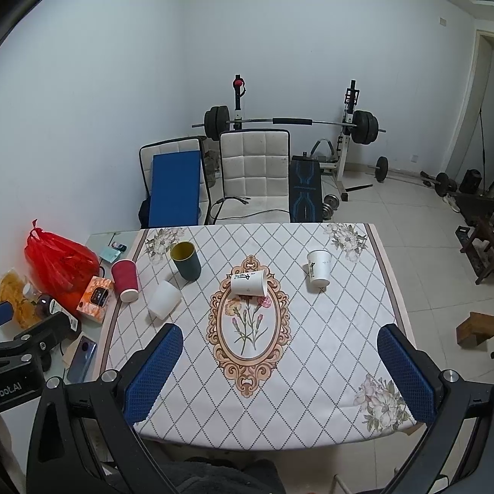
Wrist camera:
grip width for the printed white paper cup at (253, 282): 6.0 centimetres
camera-nearest of the wooden block and the printed white paper cup at (253, 282): the printed white paper cup
the red ribbed paper cup at (124, 271) camera depth: 58.0 centimetres
